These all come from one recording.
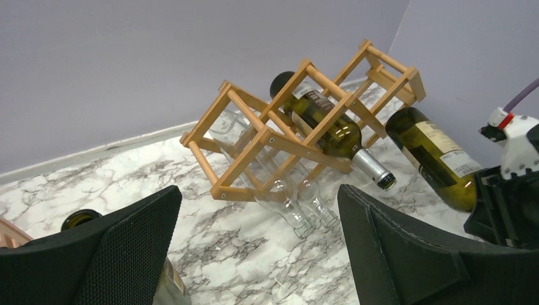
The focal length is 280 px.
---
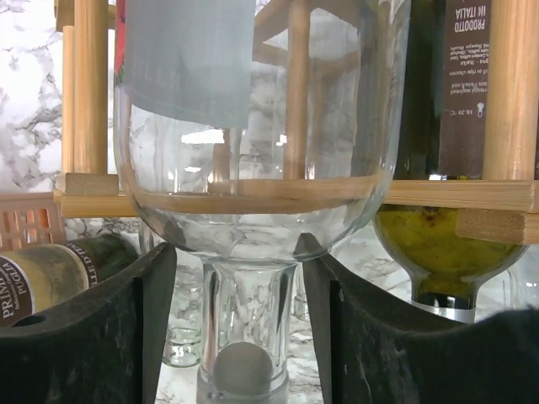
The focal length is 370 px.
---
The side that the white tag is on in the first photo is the right.
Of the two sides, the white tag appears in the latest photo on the left.
